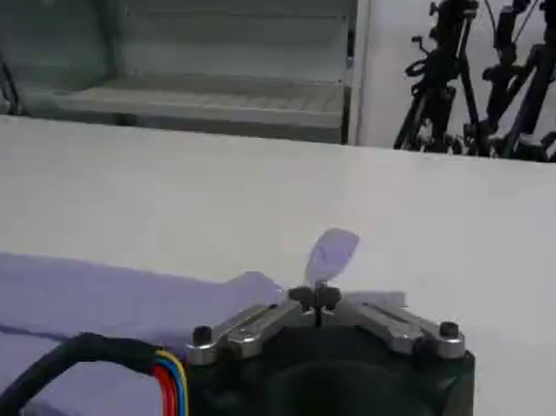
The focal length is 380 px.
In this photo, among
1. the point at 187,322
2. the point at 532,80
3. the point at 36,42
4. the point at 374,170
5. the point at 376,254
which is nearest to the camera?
the point at 187,322

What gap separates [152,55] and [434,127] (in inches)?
42.10

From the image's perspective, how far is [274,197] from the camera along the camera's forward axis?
475mm

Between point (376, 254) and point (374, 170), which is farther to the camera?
point (374, 170)

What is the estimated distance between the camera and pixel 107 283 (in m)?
0.340

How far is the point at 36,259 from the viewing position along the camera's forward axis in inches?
14.75

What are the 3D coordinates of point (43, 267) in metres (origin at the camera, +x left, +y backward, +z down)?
(0.219, -0.363, 0.056)

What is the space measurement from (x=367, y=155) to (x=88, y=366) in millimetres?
468

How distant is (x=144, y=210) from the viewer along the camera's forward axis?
454 mm

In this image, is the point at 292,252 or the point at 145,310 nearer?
the point at 145,310

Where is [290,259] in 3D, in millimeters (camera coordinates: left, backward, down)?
(-13, -363, 50)

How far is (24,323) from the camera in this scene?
0.301m

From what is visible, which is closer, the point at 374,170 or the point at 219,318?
the point at 219,318

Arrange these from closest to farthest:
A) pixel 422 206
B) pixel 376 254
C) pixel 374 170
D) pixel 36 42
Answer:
pixel 376 254 → pixel 422 206 → pixel 374 170 → pixel 36 42

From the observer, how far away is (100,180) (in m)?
0.531

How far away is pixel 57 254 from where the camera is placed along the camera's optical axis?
0.381 metres

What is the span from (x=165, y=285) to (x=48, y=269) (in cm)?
11.8

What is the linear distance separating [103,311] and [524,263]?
38.5cm

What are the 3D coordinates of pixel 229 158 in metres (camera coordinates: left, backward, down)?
(0.074, -0.589, -0.076)

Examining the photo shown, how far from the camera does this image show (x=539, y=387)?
0.773ft

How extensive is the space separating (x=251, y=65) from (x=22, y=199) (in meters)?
1.037

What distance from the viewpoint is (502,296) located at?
310mm

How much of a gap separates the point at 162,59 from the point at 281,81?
1.554 feet
